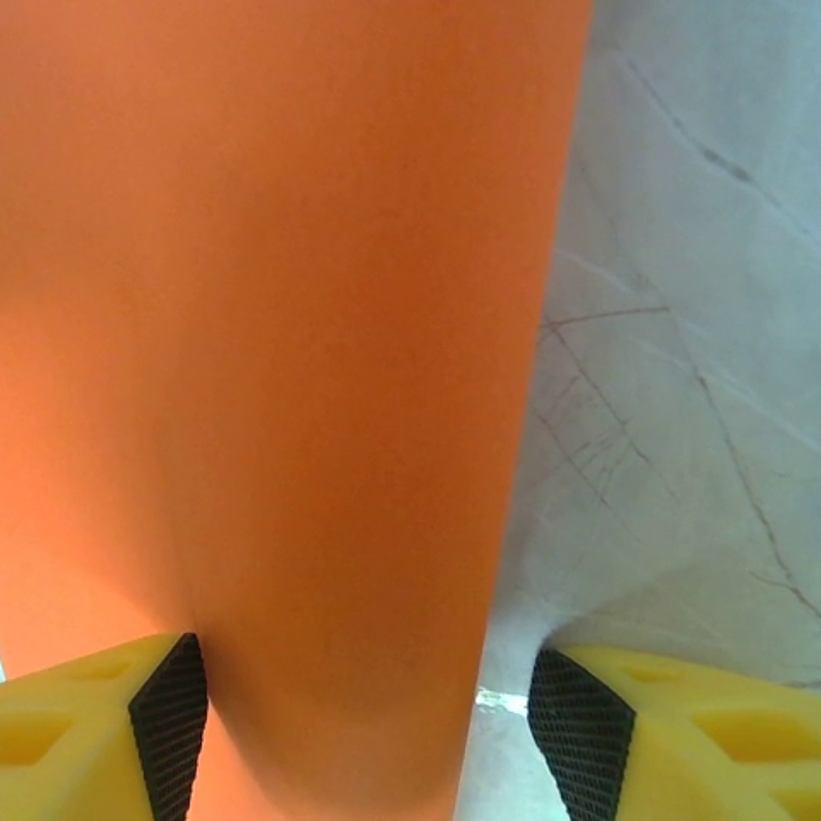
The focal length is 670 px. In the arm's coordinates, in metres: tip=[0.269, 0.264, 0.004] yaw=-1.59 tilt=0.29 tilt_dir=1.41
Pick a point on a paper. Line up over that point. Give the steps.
Paper: at (240, 308)
Spot straight below the gripper: (379, 663)
Offset right in the picture ≈ -0.017 m
Offset up in the picture ≈ 0.049 m
Picture right, in the arm's axes = (cos(yaw), sin(yaw)) = (cos(-1.59), sin(-1.59)) = (-0.019, -1.000)
Picture up, in the arm's axes = (-sin(yaw), cos(yaw)) = (1.000, -0.019)
Move = offset right × picture right + offset up × picture up = -0.017 × (-0.019, -1.000) + 0.049 × (1.000, -0.019) = (0.049, 0.016) m
New position = tip + move = (0.269, 0.264) + (0.049, 0.016) = (0.318, 0.280) m
Distance to move = √(0.049² + 0.016²) = 0.052 m
Lined up before the move (within 0.02 m)? 0.052 ≥ 0.02, so no
